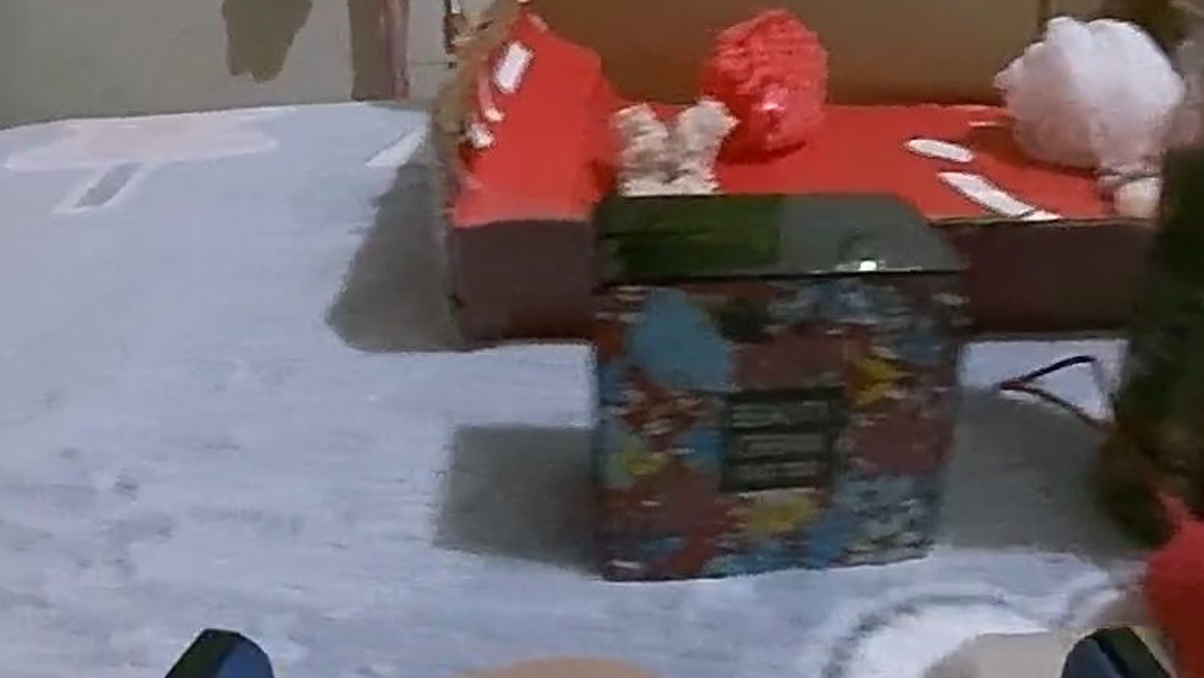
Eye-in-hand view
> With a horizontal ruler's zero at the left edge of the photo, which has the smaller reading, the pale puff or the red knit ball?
The red knit ball
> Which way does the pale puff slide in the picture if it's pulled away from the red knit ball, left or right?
Right
